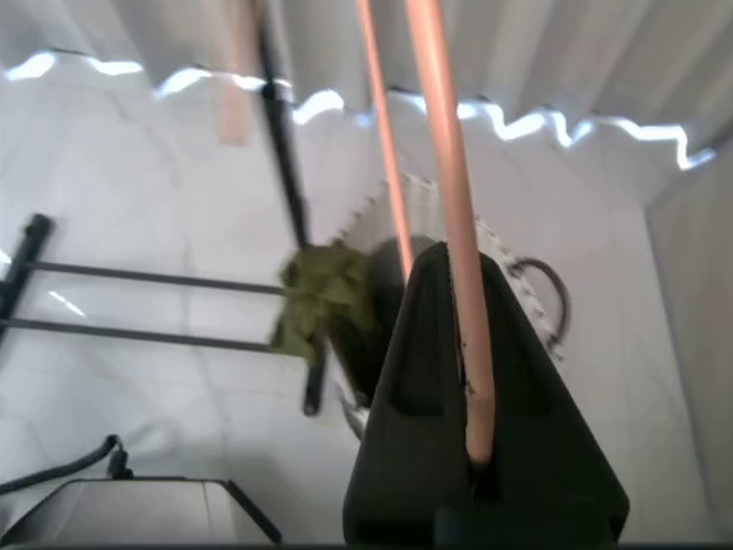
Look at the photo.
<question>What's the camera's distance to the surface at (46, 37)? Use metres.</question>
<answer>I'd estimate 1.452 metres.</answer>
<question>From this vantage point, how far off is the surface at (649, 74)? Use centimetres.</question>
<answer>It's roughly 125.9 centimetres from the lens.</answer>
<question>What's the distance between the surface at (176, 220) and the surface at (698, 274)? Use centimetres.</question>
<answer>Estimated: 132.0 centimetres.</answer>
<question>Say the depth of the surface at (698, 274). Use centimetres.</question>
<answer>Somewhere near 113.9 centimetres.</answer>
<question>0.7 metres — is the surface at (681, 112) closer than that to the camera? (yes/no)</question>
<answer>no</answer>
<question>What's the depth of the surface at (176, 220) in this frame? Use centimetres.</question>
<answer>Roughly 132.4 centimetres.</answer>
